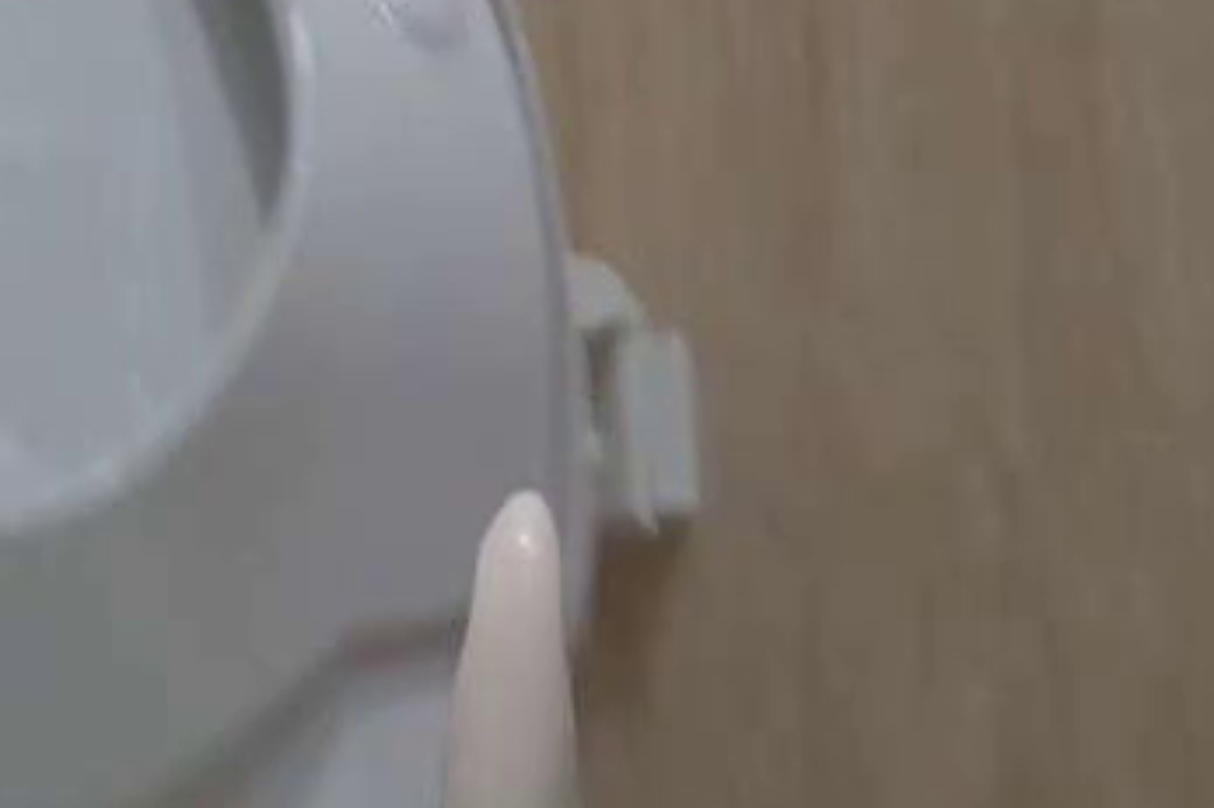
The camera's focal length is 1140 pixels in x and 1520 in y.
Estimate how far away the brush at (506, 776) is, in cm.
18.6
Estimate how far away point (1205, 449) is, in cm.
50.0
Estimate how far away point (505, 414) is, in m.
0.384
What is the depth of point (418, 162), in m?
0.367
